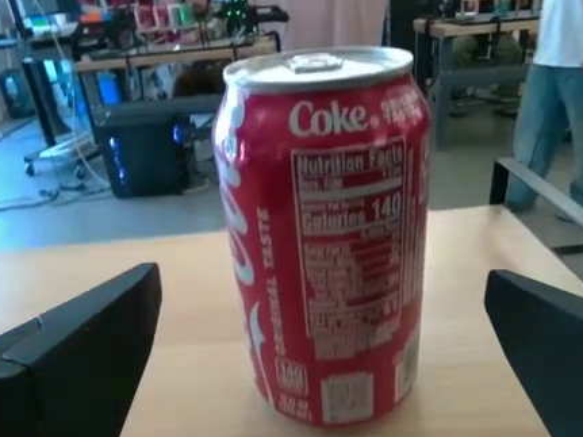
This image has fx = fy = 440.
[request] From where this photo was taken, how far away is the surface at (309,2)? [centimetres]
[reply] 361.2 centimetres
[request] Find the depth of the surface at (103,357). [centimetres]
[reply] 8.0 centimetres
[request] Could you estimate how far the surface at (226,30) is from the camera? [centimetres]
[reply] 279.9 centimetres
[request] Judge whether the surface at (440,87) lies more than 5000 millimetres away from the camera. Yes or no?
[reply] No
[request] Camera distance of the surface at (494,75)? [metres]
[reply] 2.867 metres
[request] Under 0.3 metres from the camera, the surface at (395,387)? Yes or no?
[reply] Yes
